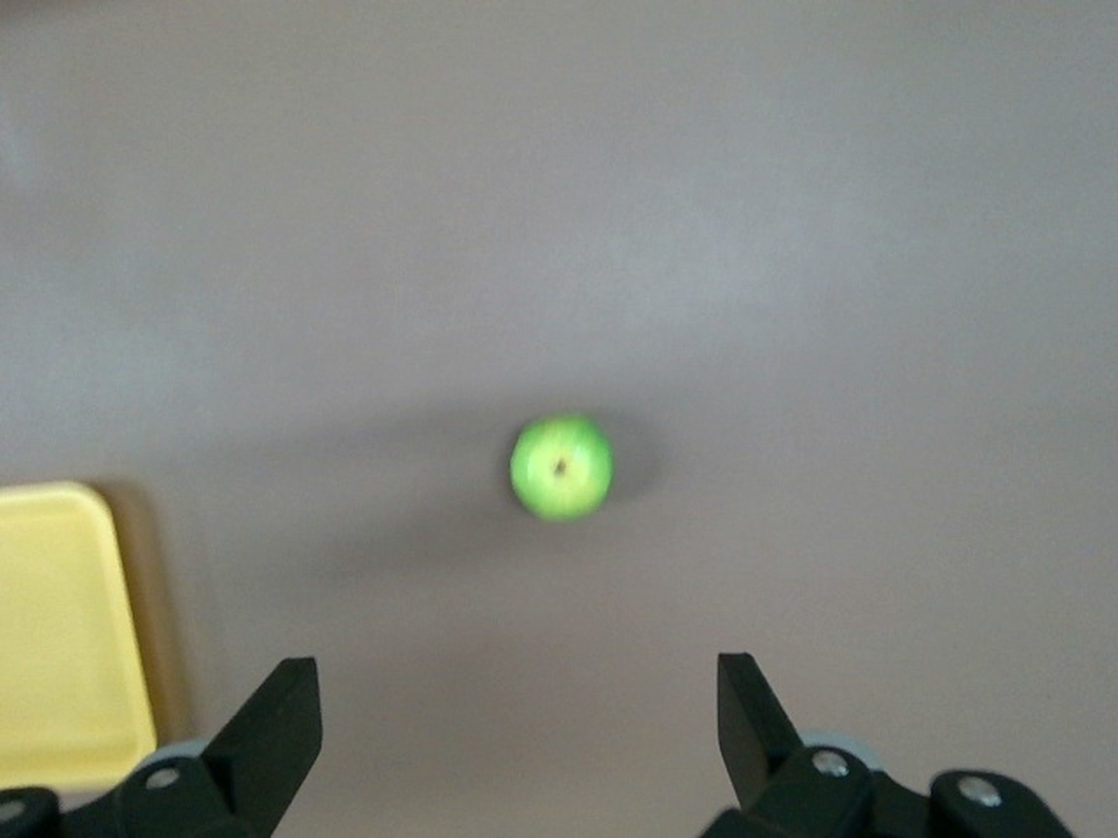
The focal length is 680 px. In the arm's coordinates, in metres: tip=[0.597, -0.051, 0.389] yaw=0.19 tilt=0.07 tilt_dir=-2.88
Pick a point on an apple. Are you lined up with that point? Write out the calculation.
Apple: at (561, 467)
Where the gripper would land: (575, 450)
Offset right in the picture: about -0.009 m
Offset up in the picture: about -0.011 m
Picture right, in the arm's axes = (cos(yaw), sin(yaw)) = (cos(0.19), sin(0.19)) = (0.982, 0.189)
Picture up, in the arm's axes = (-sin(yaw), cos(yaw)) = (-0.189, 0.982)
Move = offset right * picture right + offset up * picture up = -0.009 * (0.982, 0.189) + (-0.011) * (-0.189, 0.982) = (-0.007, -0.013) m
Goal = tip + move = (0.597, -0.051) + (-0.007, -0.013) = (0.590, -0.064) m
Length of the move = sqrt((-0.007)^2 + (-0.013)^2) = 0.015 m
Lined up (within 0.02 m)? 0.015 < 0.02, so yes
